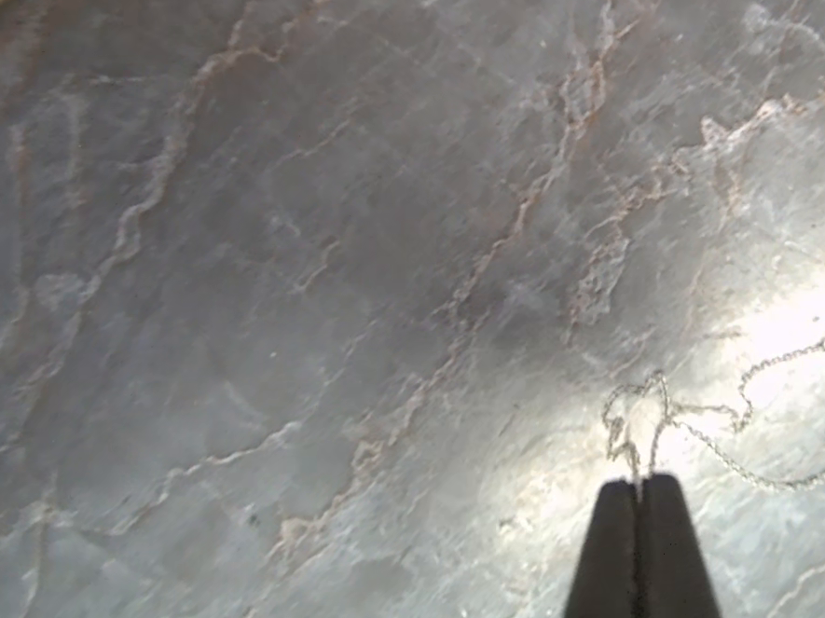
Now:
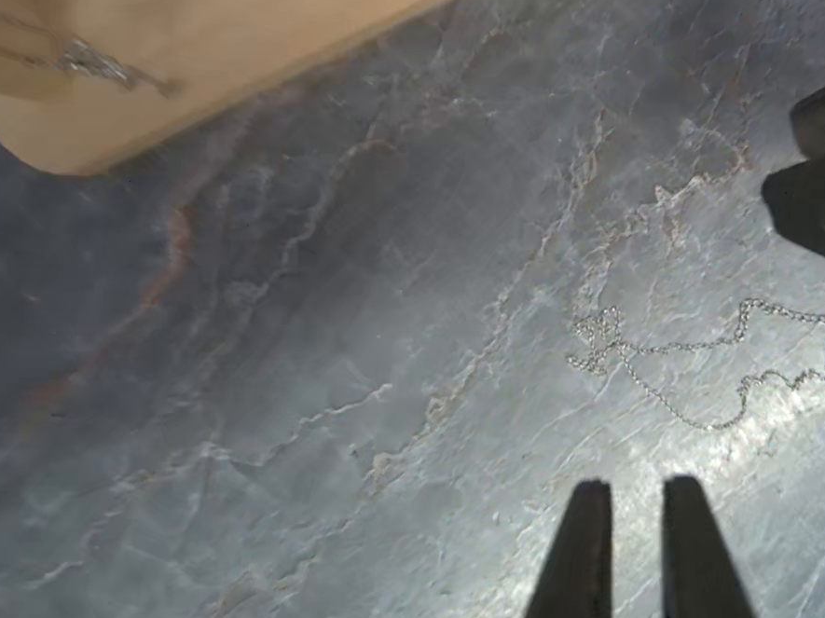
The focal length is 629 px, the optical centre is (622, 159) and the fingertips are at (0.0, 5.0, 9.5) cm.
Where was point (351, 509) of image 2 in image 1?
[255, 593]
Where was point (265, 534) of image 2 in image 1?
out of view
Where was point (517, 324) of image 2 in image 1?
[486, 336]
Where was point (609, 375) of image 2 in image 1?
[629, 410]
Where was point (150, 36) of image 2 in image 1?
out of view
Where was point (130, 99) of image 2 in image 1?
out of view
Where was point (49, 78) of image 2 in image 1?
out of view
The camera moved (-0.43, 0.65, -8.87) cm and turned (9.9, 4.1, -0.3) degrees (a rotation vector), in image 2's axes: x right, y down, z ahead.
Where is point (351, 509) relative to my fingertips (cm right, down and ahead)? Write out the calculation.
Same point in image 1: (255, 593)
Lens distortion: small
Without the rotation = (255, 593) rotated by (-9.9, -4.1, 0.3) degrees = (123, 805)
Disparity in y = 805 − 509 = 296 px
Pixels from centre = 805 − 159 = 646 px
Depth = (focal length × move down − pixels from centre × move ahead) / disparity = (629 × 0.65 − 646 × (-8.87)) / 296 = (408.85 − (-5730.02)) / 296 = 6138.87 / 296 = 20.7 cm
Right of the camera ≈ -8.9 cm
Down from the camera ≈ 10.8 cm
Offset = (right, down, depth) − fingertips = (-8.9, 10.8, 20.7) − (0.0, 5.0, 9.5) = (-8.9, 5.8, 11.2) cm
Between the fingers? no
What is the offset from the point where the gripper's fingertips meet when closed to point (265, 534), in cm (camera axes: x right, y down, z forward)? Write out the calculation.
Same point in image 1: out of view, so can't triangulate
Estimated depth ≈ 20.4 cm
Right of the camera ≈ -11.6 cm
Down from the camera ≈ 11.4 cm
Offset = (right, down, depth) − fingertips = (-11.6, 11.4, 20.4) − (0.0, 5.0, 9.5) = (-11.6, 6.4, 10.9) cm
Between the fingers? no
